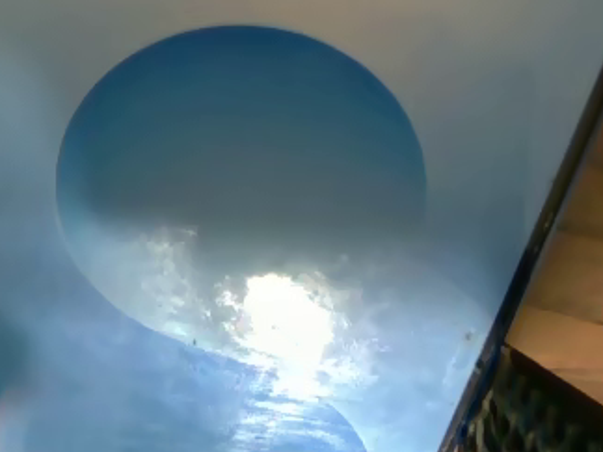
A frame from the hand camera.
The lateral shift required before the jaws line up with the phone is 0.3 inches right.
